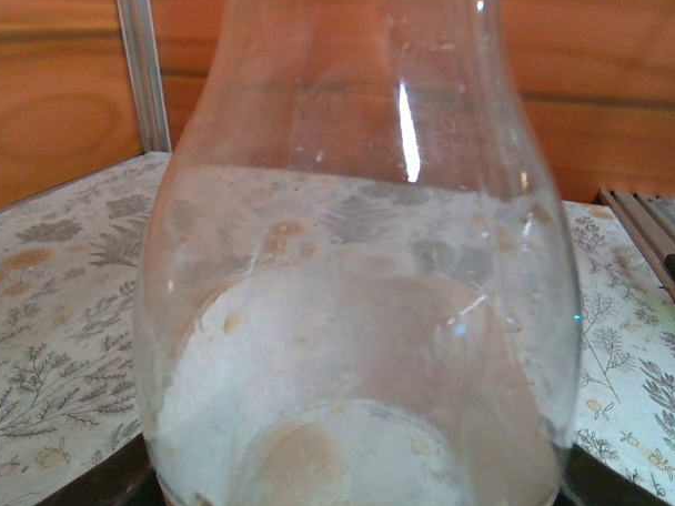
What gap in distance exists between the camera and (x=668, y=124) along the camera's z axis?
0.561 meters

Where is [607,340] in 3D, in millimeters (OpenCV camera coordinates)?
(206, 67, 326)

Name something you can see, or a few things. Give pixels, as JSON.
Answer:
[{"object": "short bottle", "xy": [362, 320]}]

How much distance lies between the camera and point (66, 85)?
61.1cm

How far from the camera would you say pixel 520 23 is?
1.805ft

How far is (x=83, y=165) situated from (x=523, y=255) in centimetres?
63.9

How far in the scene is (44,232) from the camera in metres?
0.459

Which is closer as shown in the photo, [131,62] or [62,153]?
[62,153]

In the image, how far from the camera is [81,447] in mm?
234

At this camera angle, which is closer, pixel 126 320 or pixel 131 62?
pixel 126 320

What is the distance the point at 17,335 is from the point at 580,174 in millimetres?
677

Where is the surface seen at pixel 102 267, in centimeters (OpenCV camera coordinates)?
(-21.6, 1.4, 39.9)

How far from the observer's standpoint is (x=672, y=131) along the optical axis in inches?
22.17

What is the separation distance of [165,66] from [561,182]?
0.650 metres

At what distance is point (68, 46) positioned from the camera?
60.3cm

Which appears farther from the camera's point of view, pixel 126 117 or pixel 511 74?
pixel 126 117

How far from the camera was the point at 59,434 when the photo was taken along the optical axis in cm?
24.2

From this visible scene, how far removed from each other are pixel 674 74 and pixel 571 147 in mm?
138
